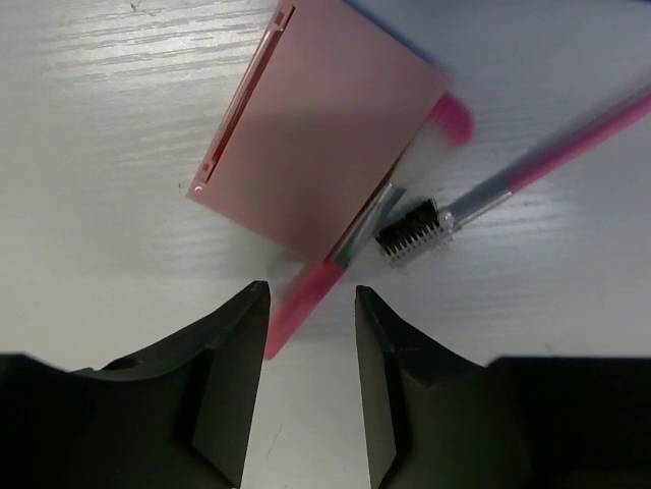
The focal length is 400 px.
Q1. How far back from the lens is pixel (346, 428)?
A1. About 20.1 centimetres from the camera.

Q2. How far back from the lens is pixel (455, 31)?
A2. About 11.4 centimetres from the camera.

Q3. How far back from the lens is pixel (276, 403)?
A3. About 19.1 centimetres from the camera.

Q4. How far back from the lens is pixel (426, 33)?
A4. About 11.4 centimetres from the camera.

